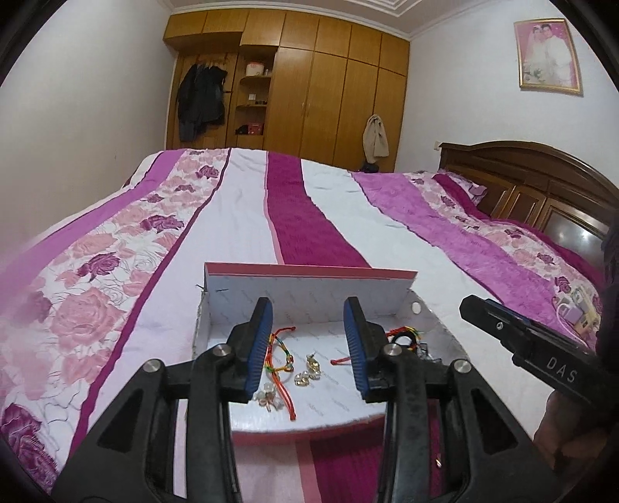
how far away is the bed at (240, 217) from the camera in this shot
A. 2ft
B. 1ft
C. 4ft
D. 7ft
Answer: A.
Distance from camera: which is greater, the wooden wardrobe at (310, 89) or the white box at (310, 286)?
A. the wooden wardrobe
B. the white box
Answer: A.
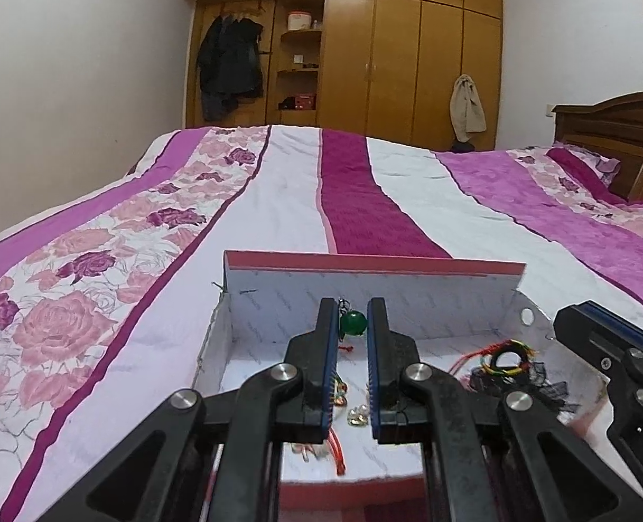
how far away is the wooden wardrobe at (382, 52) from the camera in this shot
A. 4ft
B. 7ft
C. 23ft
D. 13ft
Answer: B.
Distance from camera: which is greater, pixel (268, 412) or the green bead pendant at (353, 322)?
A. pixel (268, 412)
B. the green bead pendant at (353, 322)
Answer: B.
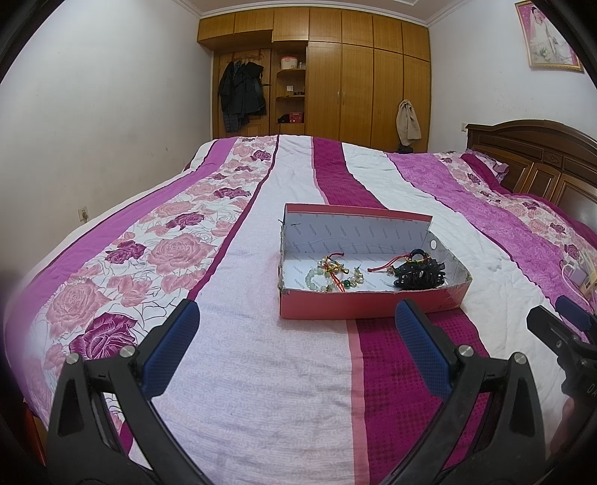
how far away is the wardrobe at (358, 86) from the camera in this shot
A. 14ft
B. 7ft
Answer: B.
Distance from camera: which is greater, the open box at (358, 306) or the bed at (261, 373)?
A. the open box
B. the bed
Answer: A.
